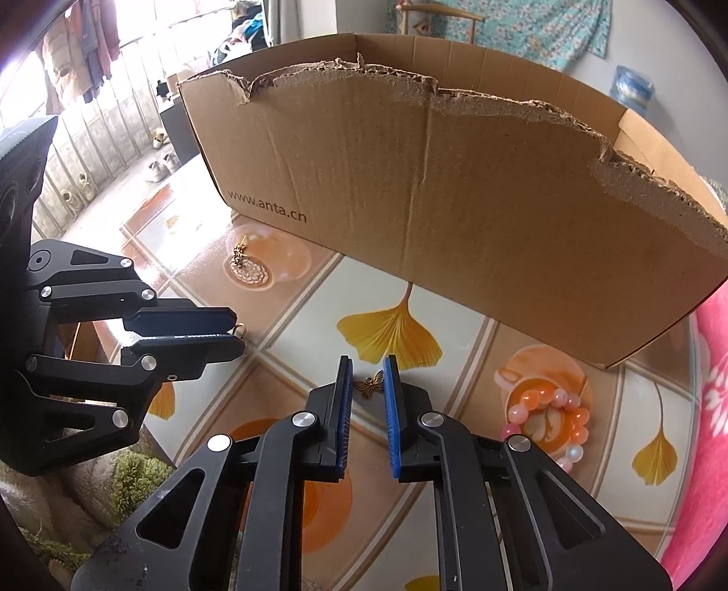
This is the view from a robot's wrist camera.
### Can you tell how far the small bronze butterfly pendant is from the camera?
13.5 cm

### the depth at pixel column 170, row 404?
12.4 cm

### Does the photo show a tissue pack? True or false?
False

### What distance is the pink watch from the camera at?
Not in view

